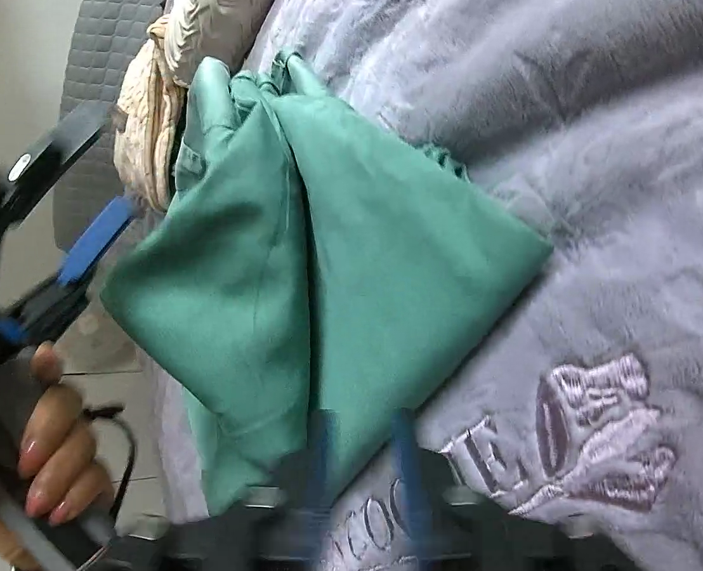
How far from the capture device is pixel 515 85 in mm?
111

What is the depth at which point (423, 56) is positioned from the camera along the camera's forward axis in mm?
148

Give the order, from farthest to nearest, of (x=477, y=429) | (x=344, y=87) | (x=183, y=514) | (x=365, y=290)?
1. (x=183, y=514)
2. (x=344, y=87)
3. (x=365, y=290)
4. (x=477, y=429)

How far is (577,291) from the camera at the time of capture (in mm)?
89

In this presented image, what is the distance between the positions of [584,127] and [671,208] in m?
0.036

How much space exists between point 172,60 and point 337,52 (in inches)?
14.88

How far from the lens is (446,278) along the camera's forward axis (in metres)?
0.121

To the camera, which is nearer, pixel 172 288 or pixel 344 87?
pixel 172 288

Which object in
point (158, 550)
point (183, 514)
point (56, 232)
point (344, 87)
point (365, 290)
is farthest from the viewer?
point (56, 232)

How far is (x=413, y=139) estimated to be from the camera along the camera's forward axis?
153 millimetres

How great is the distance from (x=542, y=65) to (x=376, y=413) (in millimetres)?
138

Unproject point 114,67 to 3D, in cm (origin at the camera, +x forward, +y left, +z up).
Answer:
(118.0, 95.0, 90.1)

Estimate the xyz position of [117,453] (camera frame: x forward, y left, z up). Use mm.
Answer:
(1718, 1296, -884)

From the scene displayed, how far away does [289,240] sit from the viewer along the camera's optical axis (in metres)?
0.168

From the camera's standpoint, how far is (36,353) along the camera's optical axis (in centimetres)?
15.2

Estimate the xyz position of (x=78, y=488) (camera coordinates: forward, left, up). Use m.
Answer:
(0.133, 0.131, -0.092)

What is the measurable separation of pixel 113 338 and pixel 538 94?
2390mm

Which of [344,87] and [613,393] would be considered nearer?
[613,393]

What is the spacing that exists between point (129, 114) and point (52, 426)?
0.811 m

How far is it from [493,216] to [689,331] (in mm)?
65

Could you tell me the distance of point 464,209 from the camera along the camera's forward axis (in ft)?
0.385

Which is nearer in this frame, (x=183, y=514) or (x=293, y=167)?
(x=293, y=167)

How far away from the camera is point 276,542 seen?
67mm
